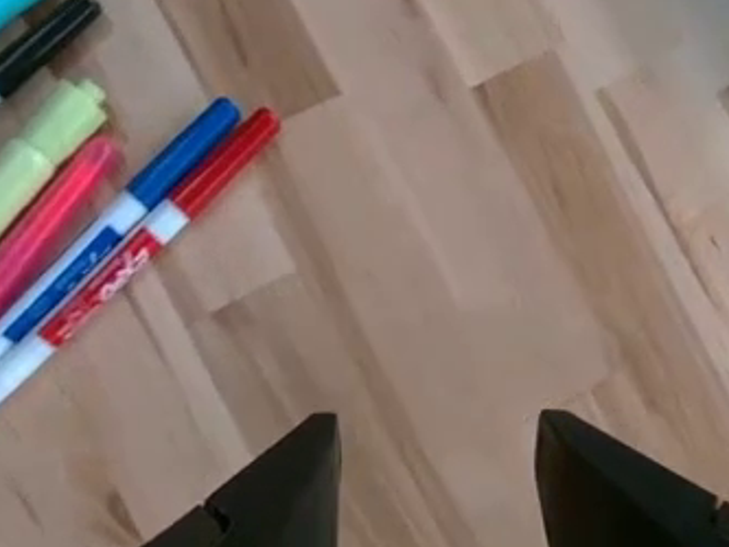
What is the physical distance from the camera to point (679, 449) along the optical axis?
262 millimetres

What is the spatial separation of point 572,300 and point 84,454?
7.17 inches

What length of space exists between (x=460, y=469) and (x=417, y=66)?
0.15m

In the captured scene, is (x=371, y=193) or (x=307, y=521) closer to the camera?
(x=307, y=521)

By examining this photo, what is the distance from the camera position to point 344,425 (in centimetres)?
24.9

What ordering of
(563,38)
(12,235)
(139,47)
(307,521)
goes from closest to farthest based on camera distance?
(307,521), (12,235), (139,47), (563,38)

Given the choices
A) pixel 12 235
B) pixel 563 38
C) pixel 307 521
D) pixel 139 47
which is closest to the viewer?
pixel 307 521

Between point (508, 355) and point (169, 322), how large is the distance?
0.12 m

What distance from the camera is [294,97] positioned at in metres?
0.27

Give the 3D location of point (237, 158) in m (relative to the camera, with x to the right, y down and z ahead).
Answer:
(-0.044, -0.040, 0.251)

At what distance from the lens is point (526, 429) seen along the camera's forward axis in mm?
256

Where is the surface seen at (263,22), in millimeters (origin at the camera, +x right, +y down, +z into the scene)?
(-37, -92, 268)

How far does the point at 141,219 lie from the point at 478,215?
120 millimetres

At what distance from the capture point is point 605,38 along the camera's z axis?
0.28 metres

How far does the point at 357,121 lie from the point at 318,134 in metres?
0.02

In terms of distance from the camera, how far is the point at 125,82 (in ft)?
0.85

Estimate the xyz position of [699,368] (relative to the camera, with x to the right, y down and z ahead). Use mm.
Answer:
(128, 37, 268)

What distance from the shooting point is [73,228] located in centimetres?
24.6

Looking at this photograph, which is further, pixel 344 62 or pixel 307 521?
pixel 344 62

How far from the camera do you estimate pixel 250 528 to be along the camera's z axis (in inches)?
2.67

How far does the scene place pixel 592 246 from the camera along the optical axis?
0.27m

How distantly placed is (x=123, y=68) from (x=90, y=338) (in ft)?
0.32

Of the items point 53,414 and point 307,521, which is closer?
point 307,521
